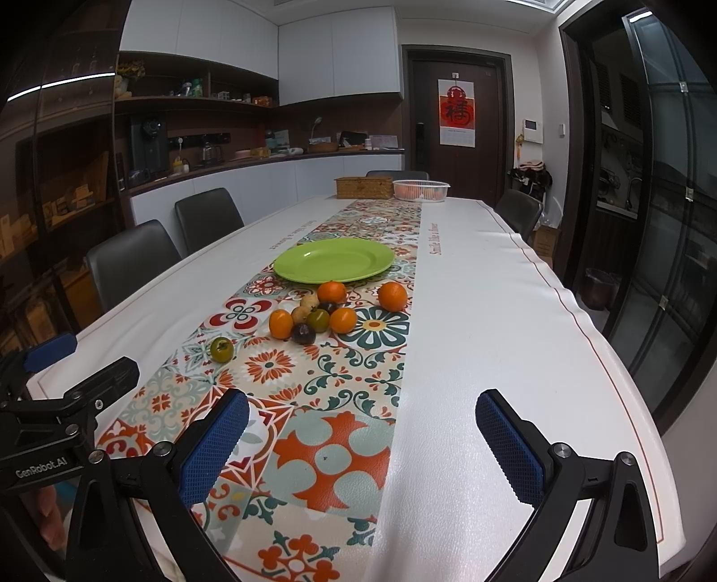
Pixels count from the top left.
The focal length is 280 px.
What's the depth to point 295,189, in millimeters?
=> 2138 mm.
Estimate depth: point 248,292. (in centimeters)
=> 44.1 cm.
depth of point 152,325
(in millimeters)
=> 362 mm.
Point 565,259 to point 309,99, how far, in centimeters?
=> 238.8 cm.
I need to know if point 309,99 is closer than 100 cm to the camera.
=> No.
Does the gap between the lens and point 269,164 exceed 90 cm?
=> Yes.
